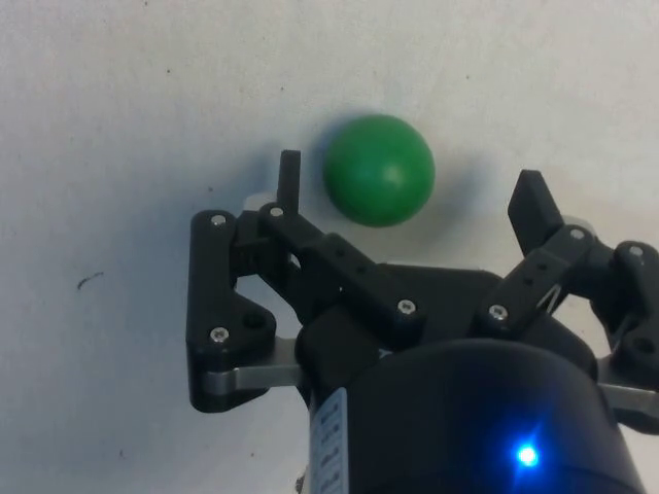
[INFO] the ball at (378, 169) aperture needed: 4.2 centimeters
[INFO] the ball at (378, 169) depth: 22.8 centimeters
